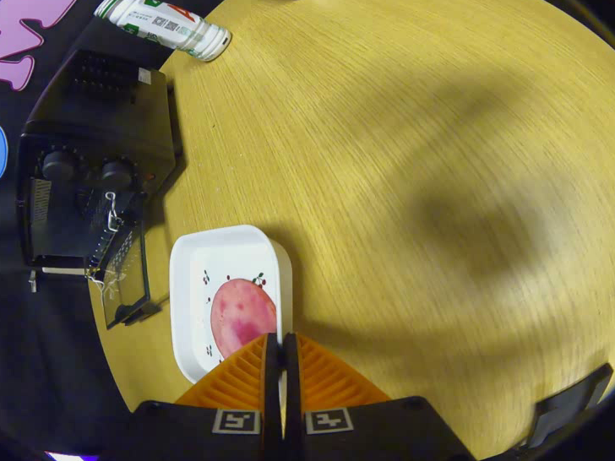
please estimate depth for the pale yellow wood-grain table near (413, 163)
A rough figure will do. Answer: 147 mm
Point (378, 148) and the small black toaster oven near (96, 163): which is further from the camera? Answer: the small black toaster oven near (96, 163)
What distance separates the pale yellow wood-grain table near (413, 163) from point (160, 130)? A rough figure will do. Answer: 265 mm
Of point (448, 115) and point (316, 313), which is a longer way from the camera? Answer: point (316, 313)
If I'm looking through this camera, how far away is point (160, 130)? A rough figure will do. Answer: 260 mm
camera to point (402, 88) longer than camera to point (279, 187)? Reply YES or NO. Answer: NO
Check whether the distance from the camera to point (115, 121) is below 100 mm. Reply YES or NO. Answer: NO
